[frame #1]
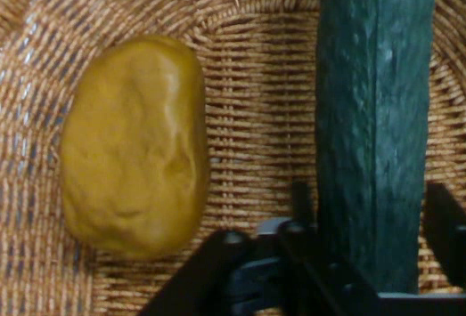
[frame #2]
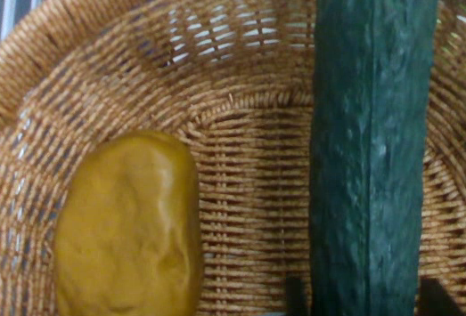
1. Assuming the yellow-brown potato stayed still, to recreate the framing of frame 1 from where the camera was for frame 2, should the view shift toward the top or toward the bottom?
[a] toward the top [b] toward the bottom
[b]
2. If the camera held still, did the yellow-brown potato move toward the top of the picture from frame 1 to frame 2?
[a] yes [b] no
[b]
